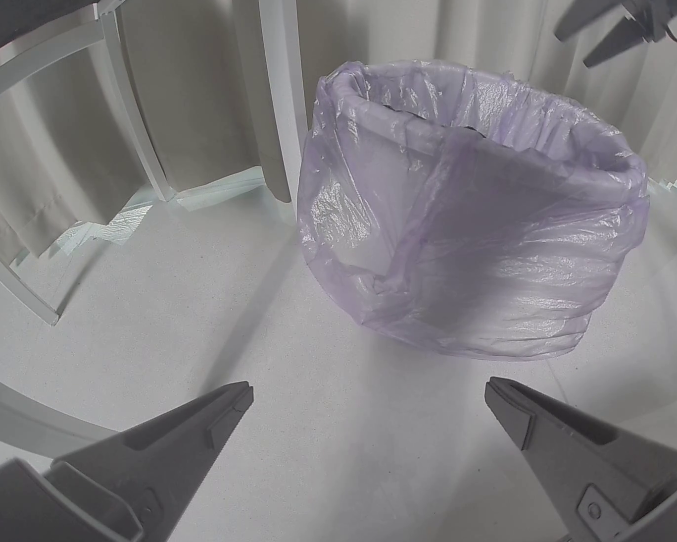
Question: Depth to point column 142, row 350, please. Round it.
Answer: ~29 cm.

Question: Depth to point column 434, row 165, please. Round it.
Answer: ~9 cm.

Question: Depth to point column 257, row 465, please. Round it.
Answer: ~21 cm.

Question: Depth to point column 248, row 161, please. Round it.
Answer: ~49 cm.

